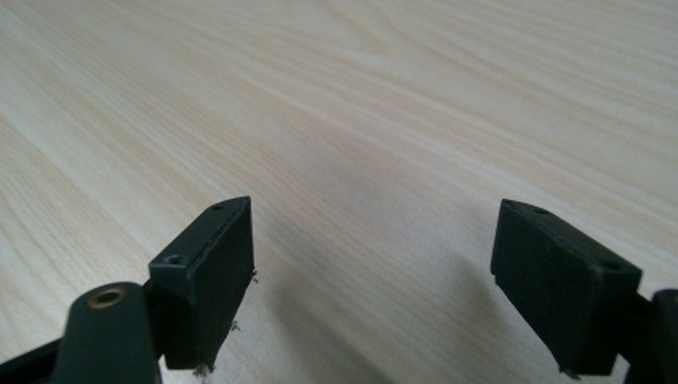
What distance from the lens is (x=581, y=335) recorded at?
65mm

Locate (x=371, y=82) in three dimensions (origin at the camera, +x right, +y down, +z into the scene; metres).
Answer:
(0.015, -0.049, 0.157)

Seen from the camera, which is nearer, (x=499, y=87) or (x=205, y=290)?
(x=205, y=290)

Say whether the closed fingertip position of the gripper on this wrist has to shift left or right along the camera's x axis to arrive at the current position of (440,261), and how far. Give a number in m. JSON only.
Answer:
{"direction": "right", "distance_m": 0.026}

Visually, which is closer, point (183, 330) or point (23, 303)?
point (183, 330)

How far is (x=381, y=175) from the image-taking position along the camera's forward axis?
13.4cm

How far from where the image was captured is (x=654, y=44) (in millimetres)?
158

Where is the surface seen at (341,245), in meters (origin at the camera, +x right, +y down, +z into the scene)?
(0.001, 0.019, 0.122)

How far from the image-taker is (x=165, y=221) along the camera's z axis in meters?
0.13

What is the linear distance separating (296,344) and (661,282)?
0.12m

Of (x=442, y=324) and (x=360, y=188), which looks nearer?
(x=442, y=324)

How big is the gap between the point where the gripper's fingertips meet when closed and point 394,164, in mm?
32

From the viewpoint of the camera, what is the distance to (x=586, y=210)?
0.12 m

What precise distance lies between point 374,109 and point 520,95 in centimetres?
6.3

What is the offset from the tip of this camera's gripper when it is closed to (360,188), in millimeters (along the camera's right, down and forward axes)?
(0, -8, 20)

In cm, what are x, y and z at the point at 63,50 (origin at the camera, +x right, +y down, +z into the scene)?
(-14.6, -7.5, 18.3)

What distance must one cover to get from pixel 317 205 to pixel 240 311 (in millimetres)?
45

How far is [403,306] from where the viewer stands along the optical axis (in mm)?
111

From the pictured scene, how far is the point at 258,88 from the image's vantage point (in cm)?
16.0

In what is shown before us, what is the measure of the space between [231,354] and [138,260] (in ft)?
0.16

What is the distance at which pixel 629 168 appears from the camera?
0.13 m

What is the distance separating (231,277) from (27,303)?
0.303ft

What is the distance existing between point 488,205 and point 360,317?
0.06 metres

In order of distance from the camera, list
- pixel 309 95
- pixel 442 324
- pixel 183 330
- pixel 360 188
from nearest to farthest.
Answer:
pixel 183 330 < pixel 442 324 < pixel 360 188 < pixel 309 95

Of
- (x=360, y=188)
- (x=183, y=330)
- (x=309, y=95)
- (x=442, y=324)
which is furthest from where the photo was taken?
(x=309, y=95)

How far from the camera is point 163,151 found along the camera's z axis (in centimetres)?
14.6

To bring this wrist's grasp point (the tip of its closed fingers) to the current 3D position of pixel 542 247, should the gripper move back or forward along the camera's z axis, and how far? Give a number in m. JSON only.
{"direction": "back", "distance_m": 0.038}
